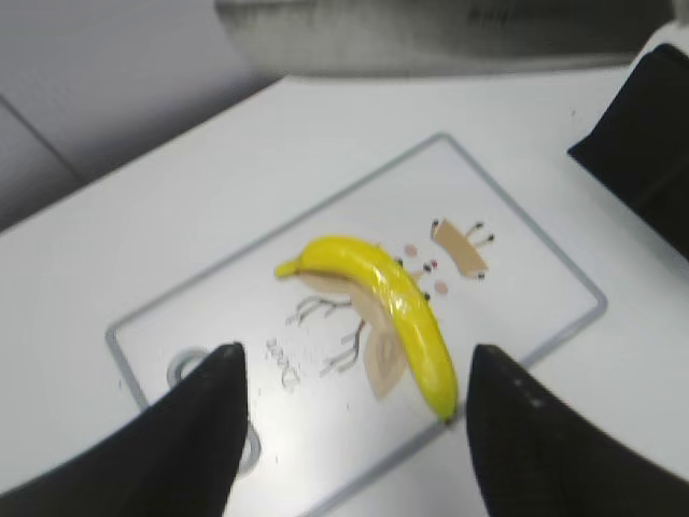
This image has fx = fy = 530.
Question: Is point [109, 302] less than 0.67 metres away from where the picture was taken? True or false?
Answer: True.

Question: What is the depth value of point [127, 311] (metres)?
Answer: 0.455 metres.

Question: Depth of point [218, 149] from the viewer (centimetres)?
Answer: 51.2 centimetres.

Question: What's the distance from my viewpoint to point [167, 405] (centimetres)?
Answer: 8.9 centimetres.

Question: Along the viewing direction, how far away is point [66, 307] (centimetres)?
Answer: 45.9 centimetres.

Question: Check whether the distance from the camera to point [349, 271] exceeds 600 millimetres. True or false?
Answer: False.

